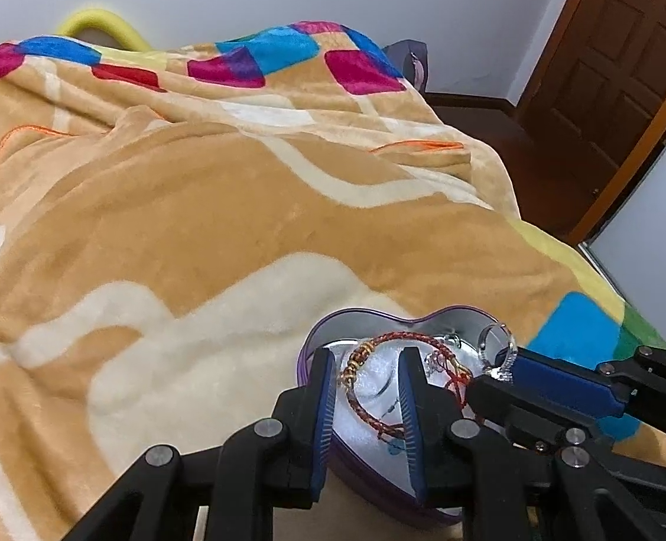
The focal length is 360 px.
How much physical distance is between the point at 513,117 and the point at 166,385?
2216 mm

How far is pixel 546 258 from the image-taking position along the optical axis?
0.237 m

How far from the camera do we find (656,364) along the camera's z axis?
105 mm

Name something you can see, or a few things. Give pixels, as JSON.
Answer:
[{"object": "red braided bracelet", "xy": [398, 339]}]

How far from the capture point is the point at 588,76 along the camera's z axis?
1255mm

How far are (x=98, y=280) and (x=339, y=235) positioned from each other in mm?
137

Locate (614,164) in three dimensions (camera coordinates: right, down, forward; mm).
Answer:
(1308, -508, 1277)

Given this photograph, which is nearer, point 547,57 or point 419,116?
point 419,116

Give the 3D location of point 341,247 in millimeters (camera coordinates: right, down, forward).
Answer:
(5, -13, 205)

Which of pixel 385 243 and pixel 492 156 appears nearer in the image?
pixel 385 243

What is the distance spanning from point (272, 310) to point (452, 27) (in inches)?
65.68

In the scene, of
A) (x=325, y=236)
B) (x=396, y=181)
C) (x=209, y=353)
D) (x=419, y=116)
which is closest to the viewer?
(x=209, y=353)

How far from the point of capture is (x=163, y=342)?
6.20 inches

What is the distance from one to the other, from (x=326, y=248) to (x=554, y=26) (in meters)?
2.023

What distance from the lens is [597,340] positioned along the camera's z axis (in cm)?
19.6

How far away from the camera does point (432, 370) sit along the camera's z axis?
146 millimetres

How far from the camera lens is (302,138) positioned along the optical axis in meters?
0.262

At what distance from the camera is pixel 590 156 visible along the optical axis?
4.588 ft
